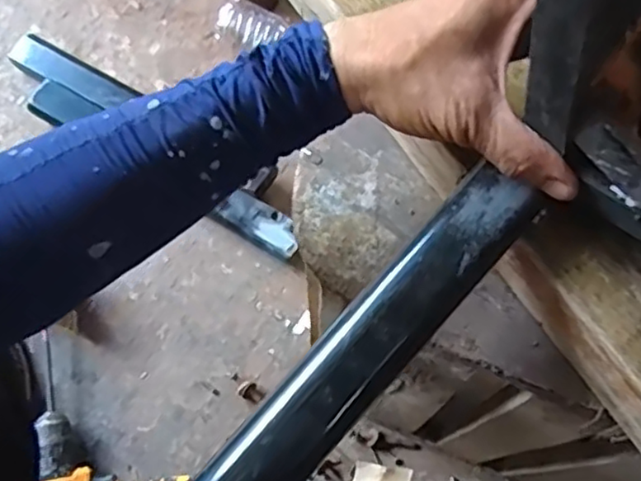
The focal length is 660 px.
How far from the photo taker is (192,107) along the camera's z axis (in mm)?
320

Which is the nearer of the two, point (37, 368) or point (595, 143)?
point (595, 143)

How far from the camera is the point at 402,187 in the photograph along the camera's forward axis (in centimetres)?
42.2

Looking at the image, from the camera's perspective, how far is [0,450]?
1.433ft

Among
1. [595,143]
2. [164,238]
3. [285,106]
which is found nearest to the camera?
[595,143]

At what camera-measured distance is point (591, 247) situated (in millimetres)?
348

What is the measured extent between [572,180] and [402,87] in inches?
3.52

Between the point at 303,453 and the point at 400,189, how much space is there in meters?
0.18

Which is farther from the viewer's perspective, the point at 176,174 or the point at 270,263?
the point at 270,263

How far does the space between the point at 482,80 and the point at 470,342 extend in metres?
0.16

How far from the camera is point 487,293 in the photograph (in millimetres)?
398

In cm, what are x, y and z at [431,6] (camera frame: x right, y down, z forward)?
(5.1, -10.9, 30.2)

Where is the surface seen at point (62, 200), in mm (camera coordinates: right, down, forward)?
(-122, -19, 321)

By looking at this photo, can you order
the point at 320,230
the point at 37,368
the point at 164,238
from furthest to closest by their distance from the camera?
the point at 37,368
the point at 320,230
the point at 164,238

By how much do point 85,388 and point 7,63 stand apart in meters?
0.51

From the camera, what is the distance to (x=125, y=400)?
31.97 inches

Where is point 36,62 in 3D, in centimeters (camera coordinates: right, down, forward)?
(-41.2, -26.0, 99.0)

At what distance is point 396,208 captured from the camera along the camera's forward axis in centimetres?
41.7

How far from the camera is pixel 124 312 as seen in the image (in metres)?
0.86

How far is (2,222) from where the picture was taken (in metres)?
0.32

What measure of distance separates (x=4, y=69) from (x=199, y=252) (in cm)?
42.5

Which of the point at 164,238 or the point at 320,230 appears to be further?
the point at 320,230

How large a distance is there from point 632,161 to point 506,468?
1.816ft
